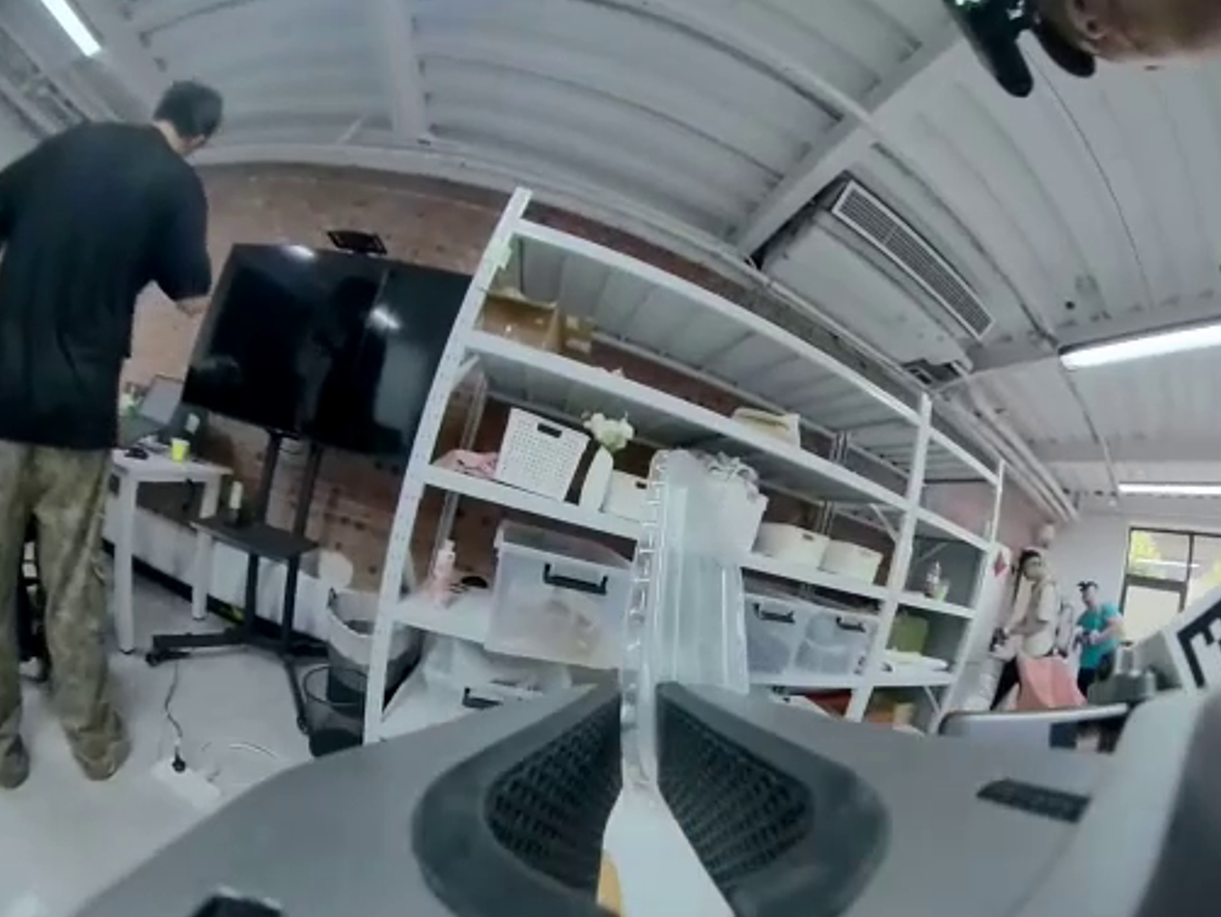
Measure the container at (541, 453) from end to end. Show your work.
Physical span ≈ 22.4 cm
Endpoints: (504, 443), (575, 467)
Apparent span = √((575 - 504)² + (467 - 443)²) = 75 px
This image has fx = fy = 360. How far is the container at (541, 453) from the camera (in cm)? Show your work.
Depth = focal length × physical span / apparent span = 360 × 22.4 / 75 = 107.5 cm
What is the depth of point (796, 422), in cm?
134.3
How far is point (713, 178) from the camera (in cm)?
153.2
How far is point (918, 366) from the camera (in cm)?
219.7
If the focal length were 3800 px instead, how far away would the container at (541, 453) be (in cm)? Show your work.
Depth = focal length × physical span / apparent span = 3800 × 22.4 / 75 = 1134.9 cm
